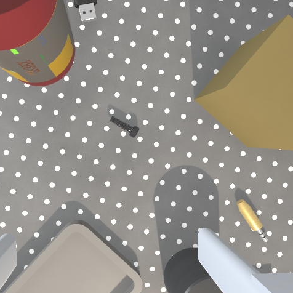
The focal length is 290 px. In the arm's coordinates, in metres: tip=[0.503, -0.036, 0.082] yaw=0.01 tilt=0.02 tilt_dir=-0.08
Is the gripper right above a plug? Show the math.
Plug: pixel (251, 218)
Where the gripper would land: (104, 201)
Gap right in the picture ≈ 0.118 m
Gap up in the picture ≈ -0.016 m
Picture right, in the arm's axes = (cos(yaw), sin(yaw)) = (cos(0.01), sin(0.01)) = (1.000, 0.010)
Picture up, in the arm's axes = (-sin(yaw), cos(yaw)) = (-0.010, 1.000)
Move = gap right · picture right + gap up · picture up = 0.118 · (1.000, 0.010) + (-0.016) · (-0.010, 1.000) = (0.118, -0.015) m
Target = tip + move = (0.503, -0.036) + (0.118, -0.015) = (0.621, -0.051) m
Distance to move = √(0.118² + (-0.015)²) = 0.119 m
Lined up (within 0.02 m)? 0.119 ≥ 0.02, so no
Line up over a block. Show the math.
Block: pixel (264, 88)
Where the gripper would land: (104, 201)
Gap right in the picture ≈ 0.100 m
Gap up in the picture ≈ 0.080 m
Picture right, in the arm's axes = (cos(yaw), sin(yaw)) = (cos(0.01), sin(0.01)) = (1.000, 0.010)
Picture up, in the arm's axes = (-sin(yaw), cos(yaw)) = (-0.010, 1.000)
Move = gap right · picture right + gap up · picture up = 0.100 · (1.000, 0.010) + 0.080 · (-0.010, 1.000) = (0.099, 0.081) m
Target = tip + move = (0.503, -0.036) + (0.099, 0.081) = (0.602, 0.045) m
Distance to move = √(0.099² + 0.081²) = 0.128 m
Already lined up (within 0.02 m)? 0.128 ≥ 0.02, so no
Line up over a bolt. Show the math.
Bolt: pixel (125, 126)
Where the gripper would land: (104, 201)
Gap right in the picture ≈ 0.019 m
Gap up in the picture ≈ 0.061 m
Picture right, in the arm's axes = (cos(yaw), sin(yaw)) = (cos(0.01), sin(0.01)) = (1.000, 0.010)
Picture up, in the arm's axes = (-sin(yaw), cos(yaw)) = (-0.010, 1.000)
Move = gap right · picture right + gap up · picture up = 0.019 · (1.000, 0.010) + 0.061 · (-0.010, 1.000) = (0.018, 0.061) m
Target = tip + move = (0.503, -0.036) + (0.018, 0.061) = (0.521, 0.025) m
Distance to move = √(0.018² + 0.061²) = 0.064 m
Already lined up (within 0.02 m)? 0.064 ≥ 0.02, so no
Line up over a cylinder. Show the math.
Cylinder: pixel (188, 275)
Where the gripper would land: (104, 201)
Gap right in the picture ≈ 0.058 m
Gap up in the picture ≈ -0.046 m
Picture right, in the arm's axes = (cos(yaw), sin(yaw)) = (cos(0.01), sin(0.01)) = (1.000, 0.010)
Picture up, in the arm's axes = (-sin(yaw), cos(yaw)) = (-0.010, 1.000)
Move = gap right · picture right + gap up · picture up = 0.058 · (1.000, 0.010) + (-0.046) · (-0.010, 1.000) = (0.058, -0.045) m
Target = tip + move = (0.503, -0.036) + (0.058, -0.045) = (0.561, -0.081) m
Distance to move = √(0.058² + (-0.045)²) = 0.073 m
Already lined up (within 0.02 m)? 0.073 ≥ 0.02, so no
